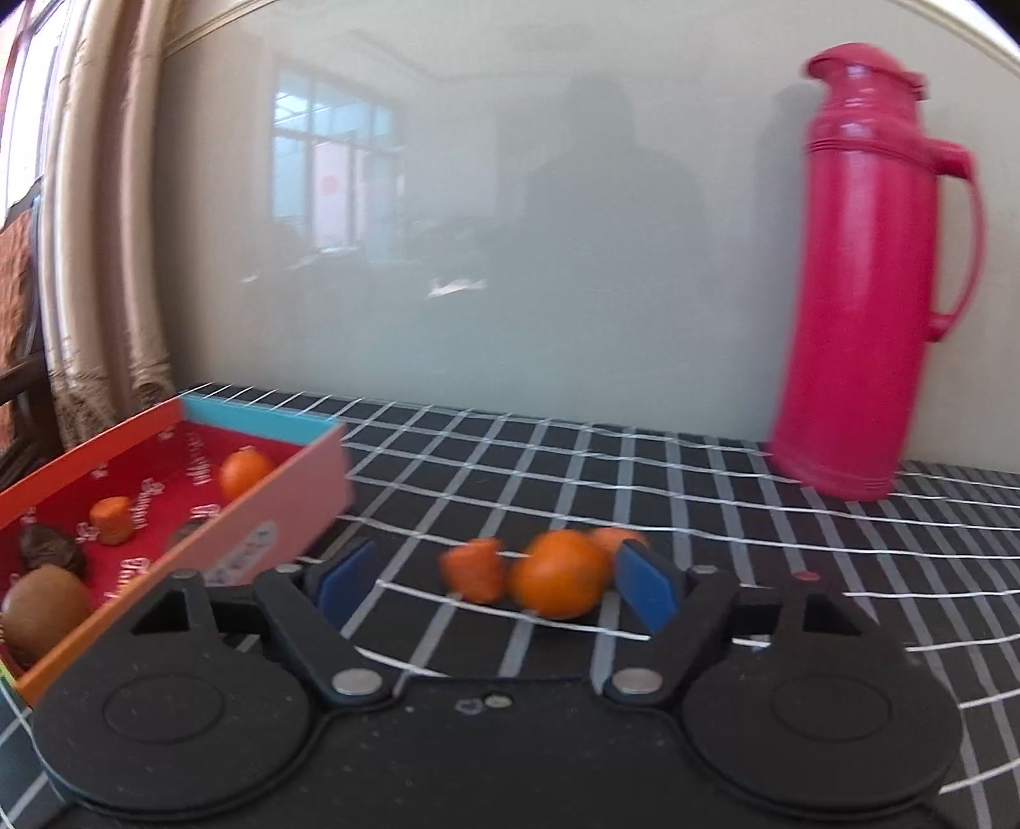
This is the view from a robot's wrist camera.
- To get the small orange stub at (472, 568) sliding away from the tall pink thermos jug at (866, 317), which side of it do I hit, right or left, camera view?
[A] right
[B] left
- [A] right
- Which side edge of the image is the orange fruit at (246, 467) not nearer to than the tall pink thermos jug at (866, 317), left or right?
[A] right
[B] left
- [A] right
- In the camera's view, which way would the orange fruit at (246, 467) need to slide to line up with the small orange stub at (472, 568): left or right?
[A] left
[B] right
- [B] right
